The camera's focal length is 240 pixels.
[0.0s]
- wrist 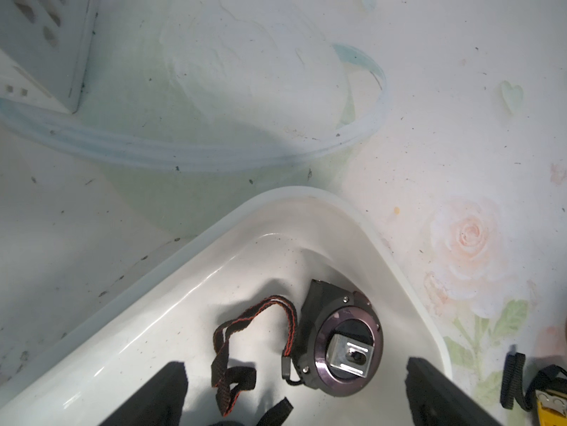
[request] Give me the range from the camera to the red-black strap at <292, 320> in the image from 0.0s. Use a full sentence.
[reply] From where the picture was taken, the red-black strap at <292, 320> in the image from 0.0s is about 156 millimetres away.
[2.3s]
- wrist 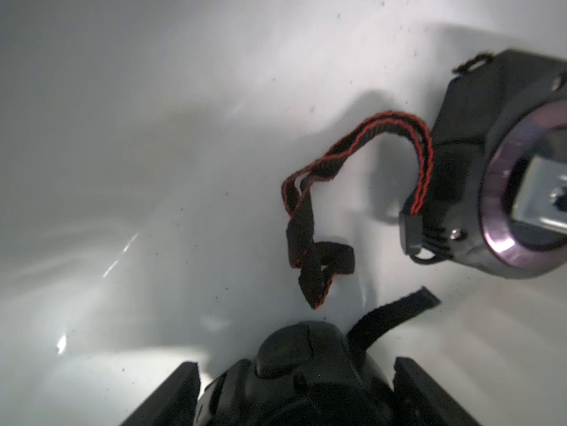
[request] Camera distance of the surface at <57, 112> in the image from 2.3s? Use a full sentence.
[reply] Seen from the camera, the surface at <57, 112> in the image from 2.3s lies at a depth of 89 millimetres.
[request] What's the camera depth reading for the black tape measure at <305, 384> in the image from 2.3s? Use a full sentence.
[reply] The black tape measure at <305, 384> in the image from 2.3s has a depth from the camera of 71 millimetres.
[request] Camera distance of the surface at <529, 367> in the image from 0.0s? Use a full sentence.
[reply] The range from the camera to the surface at <529, 367> in the image from 0.0s is 227 millimetres.
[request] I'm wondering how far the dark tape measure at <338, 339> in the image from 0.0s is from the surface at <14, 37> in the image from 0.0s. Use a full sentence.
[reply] The surface at <14, 37> in the image from 0.0s and the dark tape measure at <338, 339> in the image from 0.0s sit about 217 millimetres from each other.
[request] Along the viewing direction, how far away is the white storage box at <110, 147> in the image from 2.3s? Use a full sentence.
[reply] The white storage box at <110, 147> in the image from 2.3s sits 91 millimetres from the camera.
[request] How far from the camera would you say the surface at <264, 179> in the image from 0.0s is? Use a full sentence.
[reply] Relative to the camera, the surface at <264, 179> in the image from 0.0s sits at a depth of 181 millimetres.
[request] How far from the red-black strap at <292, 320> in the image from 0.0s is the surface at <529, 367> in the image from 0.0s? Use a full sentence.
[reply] The surface at <529, 367> in the image from 0.0s and the red-black strap at <292, 320> in the image from 0.0s are 275 millimetres apart.
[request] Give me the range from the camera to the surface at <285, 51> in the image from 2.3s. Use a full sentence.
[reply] The z-distance from the camera to the surface at <285, 51> in the image from 2.3s is 86 millimetres.
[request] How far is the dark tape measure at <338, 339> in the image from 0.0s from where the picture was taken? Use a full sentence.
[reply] The distance from the camera to the dark tape measure at <338, 339> in the image from 0.0s comes out to 144 millimetres.
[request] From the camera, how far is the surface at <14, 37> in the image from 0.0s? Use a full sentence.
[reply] The surface at <14, 37> in the image from 0.0s sits 120 millimetres from the camera.
